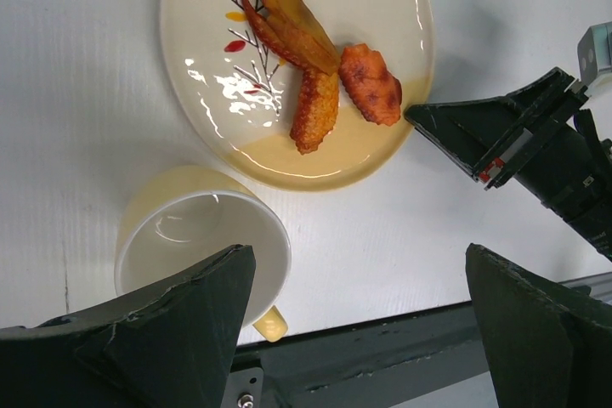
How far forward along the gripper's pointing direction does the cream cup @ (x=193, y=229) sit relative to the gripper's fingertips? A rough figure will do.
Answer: Around 8 centimeters forward.
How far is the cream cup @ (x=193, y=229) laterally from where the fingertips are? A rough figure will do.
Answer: Just about 12 centimeters left.
